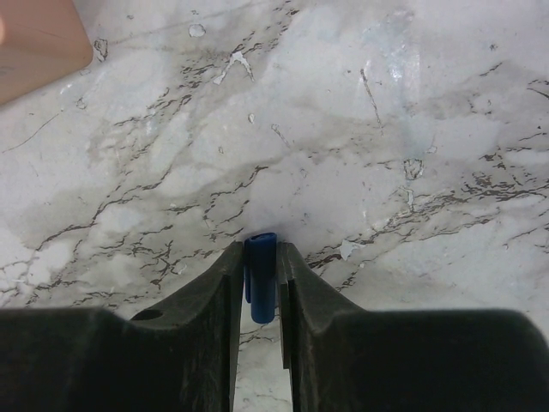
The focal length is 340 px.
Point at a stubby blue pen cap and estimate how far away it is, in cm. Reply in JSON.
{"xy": [262, 275], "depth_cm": 14.5}
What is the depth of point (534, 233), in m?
0.138
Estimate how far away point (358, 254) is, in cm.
14.9
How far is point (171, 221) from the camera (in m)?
0.154
